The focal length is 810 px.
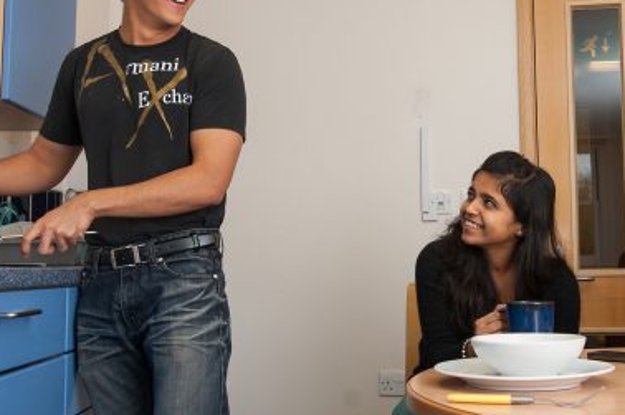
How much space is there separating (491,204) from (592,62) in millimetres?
1372

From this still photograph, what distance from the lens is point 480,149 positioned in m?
3.06

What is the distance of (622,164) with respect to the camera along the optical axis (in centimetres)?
297

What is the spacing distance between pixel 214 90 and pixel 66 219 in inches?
16.8

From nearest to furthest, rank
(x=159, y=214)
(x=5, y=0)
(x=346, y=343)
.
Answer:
(x=159, y=214)
(x=5, y=0)
(x=346, y=343)

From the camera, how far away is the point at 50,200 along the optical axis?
10.2 ft

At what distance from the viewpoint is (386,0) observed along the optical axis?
3.19 metres

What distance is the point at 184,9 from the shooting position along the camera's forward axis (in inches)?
71.2

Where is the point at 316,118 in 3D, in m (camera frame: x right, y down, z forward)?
(0.02, -0.36, 3.23)

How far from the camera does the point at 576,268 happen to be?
2.98 m

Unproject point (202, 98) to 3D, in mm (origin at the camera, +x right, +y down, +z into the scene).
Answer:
(-225, -228, 1722)

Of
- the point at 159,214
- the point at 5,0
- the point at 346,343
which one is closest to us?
the point at 159,214

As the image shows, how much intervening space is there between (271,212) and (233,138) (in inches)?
61.0

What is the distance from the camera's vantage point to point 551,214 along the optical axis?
197 centimetres

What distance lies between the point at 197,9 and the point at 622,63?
1723 millimetres

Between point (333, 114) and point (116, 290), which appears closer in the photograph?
point (116, 290)

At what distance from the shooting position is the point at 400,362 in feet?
10.1

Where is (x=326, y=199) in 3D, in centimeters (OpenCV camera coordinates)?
(6, -3, 320)

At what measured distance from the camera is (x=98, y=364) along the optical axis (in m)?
1.84

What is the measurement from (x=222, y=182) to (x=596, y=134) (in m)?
1.85

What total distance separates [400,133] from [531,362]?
7.20 ft

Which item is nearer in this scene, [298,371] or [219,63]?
[219,63]

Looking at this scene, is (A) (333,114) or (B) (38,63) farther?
(A) (333,114)
